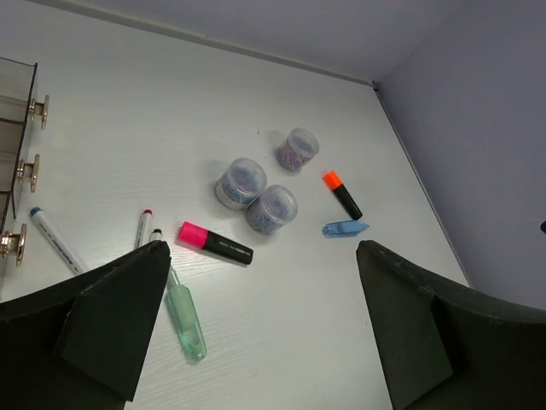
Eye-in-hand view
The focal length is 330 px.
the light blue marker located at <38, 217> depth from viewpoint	35.0cm
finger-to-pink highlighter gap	29.3cm
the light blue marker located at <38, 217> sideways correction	24.4cm to the left
